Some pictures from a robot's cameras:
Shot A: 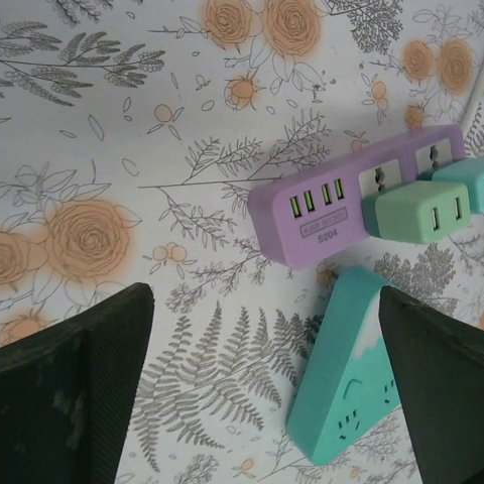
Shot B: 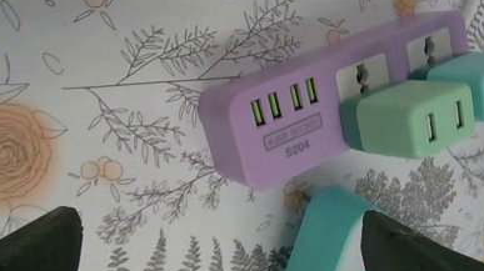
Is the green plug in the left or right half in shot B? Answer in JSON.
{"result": "right"}
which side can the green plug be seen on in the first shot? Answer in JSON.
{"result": "right"}
